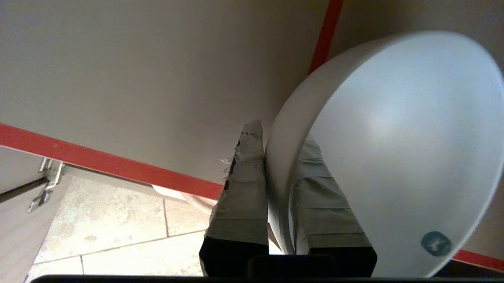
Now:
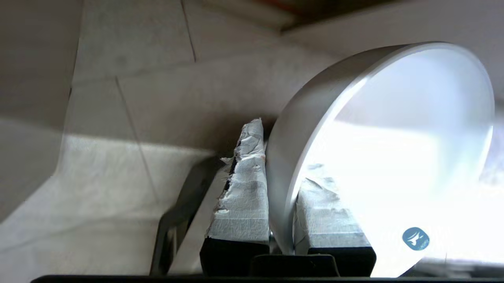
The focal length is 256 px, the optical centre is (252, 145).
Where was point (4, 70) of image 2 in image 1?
out of view
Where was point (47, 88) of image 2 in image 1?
out of view
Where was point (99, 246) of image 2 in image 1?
out of view
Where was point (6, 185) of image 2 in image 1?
out of view
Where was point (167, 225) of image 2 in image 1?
out of view
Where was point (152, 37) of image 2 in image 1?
[127, 216]
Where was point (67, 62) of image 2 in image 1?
[27, 261]
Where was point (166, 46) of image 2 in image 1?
[140, 225]
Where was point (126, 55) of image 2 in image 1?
[98, 233]
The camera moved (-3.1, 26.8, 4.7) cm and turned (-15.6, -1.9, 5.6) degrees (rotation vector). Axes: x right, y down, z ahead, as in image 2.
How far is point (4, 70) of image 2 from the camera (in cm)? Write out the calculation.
In image 1: out of view, so can't triangulate
Depth ≈ 29.7 cm
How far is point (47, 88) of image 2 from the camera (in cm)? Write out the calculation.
In image 1: out of view, so can't triangulate
Depth ≈ 41.4 cm
